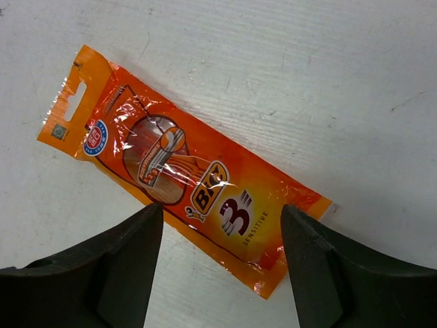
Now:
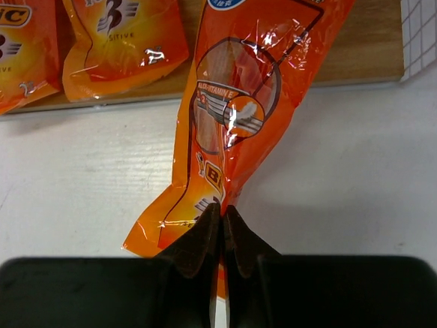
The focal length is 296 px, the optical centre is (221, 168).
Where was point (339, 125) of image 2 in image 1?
out of view
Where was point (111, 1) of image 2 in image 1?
moved
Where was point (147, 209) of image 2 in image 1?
out of view
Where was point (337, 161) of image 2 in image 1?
out of view
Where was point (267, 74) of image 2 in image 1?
moved
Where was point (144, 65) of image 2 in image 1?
out of view
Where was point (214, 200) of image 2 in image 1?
moved
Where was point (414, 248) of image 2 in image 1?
out of view
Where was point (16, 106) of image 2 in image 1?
out of view
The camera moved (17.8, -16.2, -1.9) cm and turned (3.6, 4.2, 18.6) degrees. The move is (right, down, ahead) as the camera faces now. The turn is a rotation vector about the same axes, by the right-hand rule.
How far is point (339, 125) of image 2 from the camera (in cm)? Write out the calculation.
Match in image 1: out of view, so can't triangulate
Estimated depth ≈ 17.3 cm
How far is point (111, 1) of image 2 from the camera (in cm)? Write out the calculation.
Match in image 1: it moved, so can't triangulate
Estimated depth ≈ 15.8 cm
